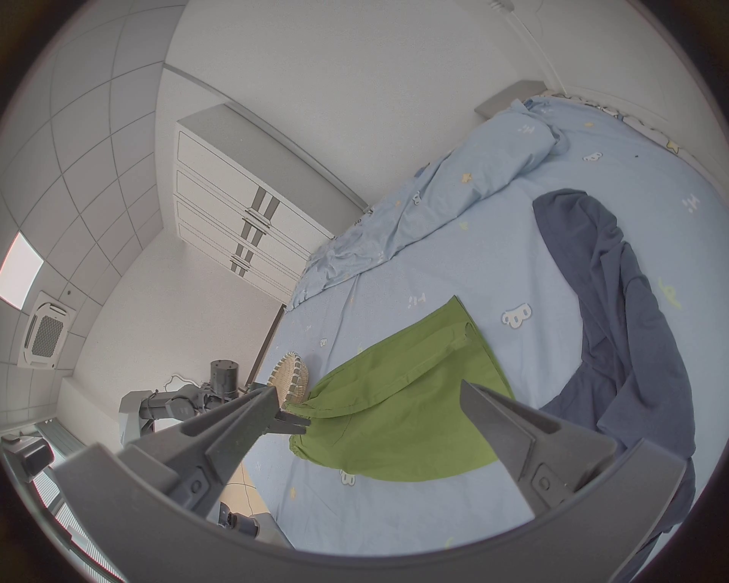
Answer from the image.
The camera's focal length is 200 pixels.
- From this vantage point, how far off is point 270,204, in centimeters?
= 128.4
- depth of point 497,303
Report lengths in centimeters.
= 29.3
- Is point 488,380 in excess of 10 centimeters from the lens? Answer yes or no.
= Yes
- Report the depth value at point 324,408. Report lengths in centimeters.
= 42.3
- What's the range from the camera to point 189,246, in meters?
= 2.744
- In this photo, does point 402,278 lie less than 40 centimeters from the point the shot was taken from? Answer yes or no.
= No
